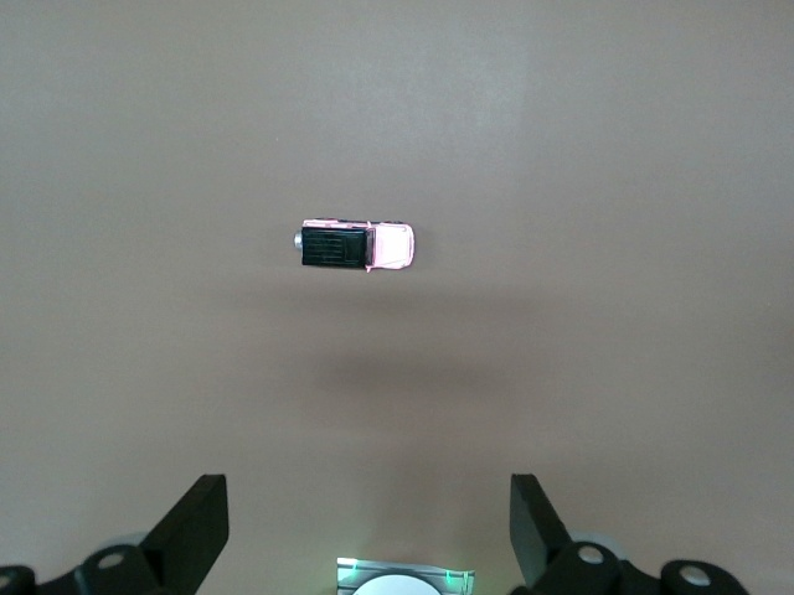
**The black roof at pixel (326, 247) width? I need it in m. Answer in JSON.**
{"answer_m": 0.039}

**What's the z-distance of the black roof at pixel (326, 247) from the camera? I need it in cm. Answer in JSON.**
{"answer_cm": 52.2}

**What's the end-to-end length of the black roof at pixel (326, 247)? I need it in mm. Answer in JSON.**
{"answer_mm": 72}

